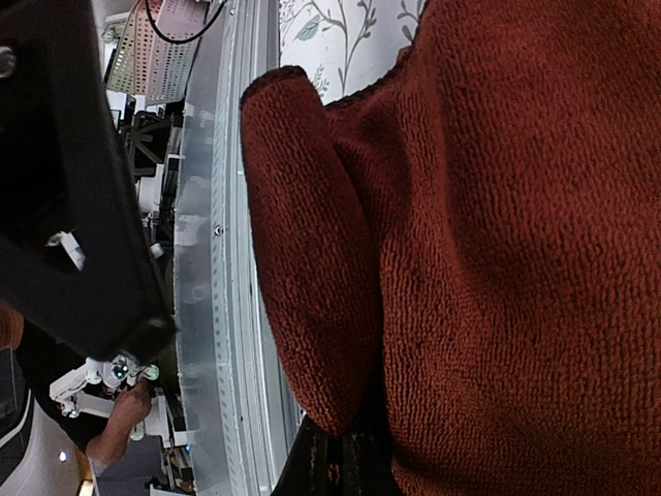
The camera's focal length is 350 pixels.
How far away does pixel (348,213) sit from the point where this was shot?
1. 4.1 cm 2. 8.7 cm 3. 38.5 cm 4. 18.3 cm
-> 2
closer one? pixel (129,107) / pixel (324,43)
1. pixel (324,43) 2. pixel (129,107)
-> 1
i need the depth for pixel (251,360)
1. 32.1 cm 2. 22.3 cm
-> 2
